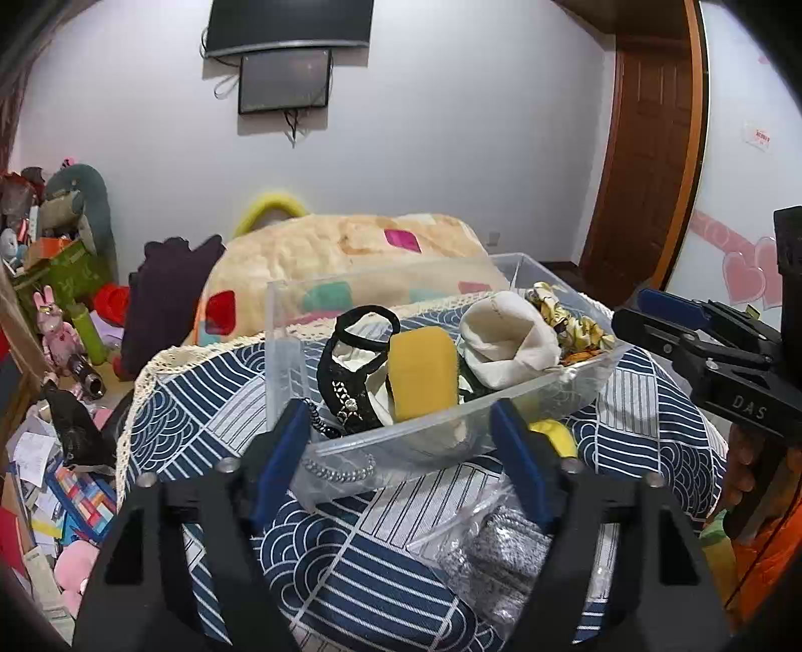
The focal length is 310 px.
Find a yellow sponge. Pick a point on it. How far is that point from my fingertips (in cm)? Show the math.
Where the fingertips would meet: pixel (401, 405), depth: about 13.1 cm
Yellow sponge: pixel (421, 358), depth: about 18.9 cm
Forward = object depth - fingertip depth = 18.9 - 13.1 = 5.8 cm
Right of the fingertips: about 1.2 cm
Down from the fingertips: about -1.4 cm
Straight-line distance = sqrt(forward^2 + right^2 + down^2) = sqrt(5.8^2 + 1.2^2 + (-1.4)^2) = 6.1 cm
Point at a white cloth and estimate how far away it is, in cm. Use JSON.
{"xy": [511, 342], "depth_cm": 20.1}
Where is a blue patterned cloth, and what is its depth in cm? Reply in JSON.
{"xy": [346, 583], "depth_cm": 12.7}
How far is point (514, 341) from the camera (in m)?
0.199
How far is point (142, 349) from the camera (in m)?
0.452
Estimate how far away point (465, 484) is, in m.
0.180
